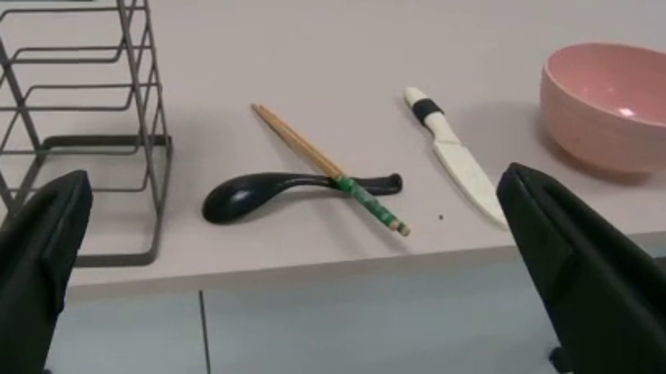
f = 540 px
> Estimate the distance between the camera and pixel 33,356. (Unit: inches) Round it.
3 inches
> From the camera, how far is pixel 492,282? (Unit: inches) Round it.
18 inches
> Depth to pixel 110,132, please. (Unit: inches) Round it.
19 inches
> how far away is pixel 133,220 from the camera in this shot
(Unit: inches) Round it.
16 inches
> Pixel 255,346 — depth? (Unit: inches) Round it.
18 inches
> From where this photo was taken, how far away is pixel 601,168? (Unit: inches) Round it.
20 inches
> Is pixel 448,323 more than 8 inches from where the picture was taken? (yes/no)
yes
> Using depth, how far is pixel 110,132 from pixel 601,168? (Unit: inches) Round it.
18 inches
